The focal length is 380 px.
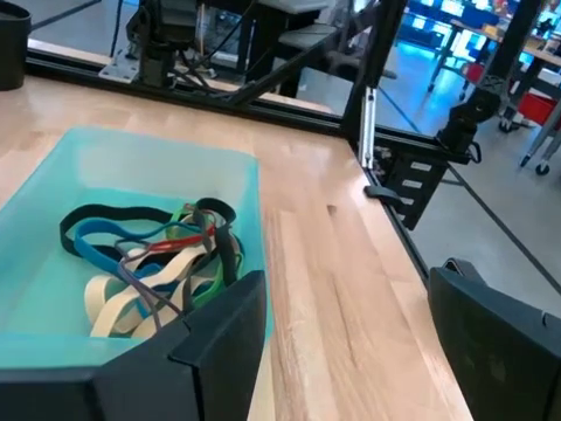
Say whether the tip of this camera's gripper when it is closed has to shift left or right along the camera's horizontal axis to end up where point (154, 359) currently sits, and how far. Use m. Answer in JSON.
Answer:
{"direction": "left", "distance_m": 0.039}

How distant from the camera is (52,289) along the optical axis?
305mm

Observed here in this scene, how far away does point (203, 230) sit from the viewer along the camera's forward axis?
1.186 feet

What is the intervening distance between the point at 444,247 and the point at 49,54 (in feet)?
6.74

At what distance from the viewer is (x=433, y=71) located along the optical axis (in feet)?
15.51

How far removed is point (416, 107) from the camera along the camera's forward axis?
12.776 feet

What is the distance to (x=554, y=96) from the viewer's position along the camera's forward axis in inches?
151.64

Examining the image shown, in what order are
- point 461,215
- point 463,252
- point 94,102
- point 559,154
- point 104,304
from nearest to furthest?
point 104,304, point 94,102, point 463,252, point 461,215, point 559,154

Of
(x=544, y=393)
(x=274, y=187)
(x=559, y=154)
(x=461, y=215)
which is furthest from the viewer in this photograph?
(x=559, y=154)

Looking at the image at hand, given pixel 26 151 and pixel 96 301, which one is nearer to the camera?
pixel 96 301

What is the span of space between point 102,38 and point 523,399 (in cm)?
414.6

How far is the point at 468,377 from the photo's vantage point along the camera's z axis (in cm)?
8.2

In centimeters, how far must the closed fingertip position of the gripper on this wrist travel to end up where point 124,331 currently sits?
21.6

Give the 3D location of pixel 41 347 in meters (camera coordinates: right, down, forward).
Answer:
(-0.121, 0.070, 0.201)

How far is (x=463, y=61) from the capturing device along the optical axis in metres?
4.61

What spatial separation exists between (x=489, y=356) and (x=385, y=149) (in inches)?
28.40

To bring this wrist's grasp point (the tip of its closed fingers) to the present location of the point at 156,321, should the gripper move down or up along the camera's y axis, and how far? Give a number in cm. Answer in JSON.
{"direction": "down", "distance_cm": 5.7}

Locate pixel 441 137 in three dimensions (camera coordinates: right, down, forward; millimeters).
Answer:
(347, -158, 791)

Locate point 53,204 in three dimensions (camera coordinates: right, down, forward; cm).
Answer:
(-20.1, -0.6, 35.0)

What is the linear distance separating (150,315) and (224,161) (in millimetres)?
202

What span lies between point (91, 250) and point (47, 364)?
128 mm

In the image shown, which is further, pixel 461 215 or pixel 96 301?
pixel 461 215

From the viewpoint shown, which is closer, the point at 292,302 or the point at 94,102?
the point at 292,302

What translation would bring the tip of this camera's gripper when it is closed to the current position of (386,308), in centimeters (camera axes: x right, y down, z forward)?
(8.7, 7.7, 26.1)

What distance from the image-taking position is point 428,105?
4.04 meters

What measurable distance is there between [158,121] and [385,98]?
11.849 feet

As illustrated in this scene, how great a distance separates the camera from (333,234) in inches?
17.87
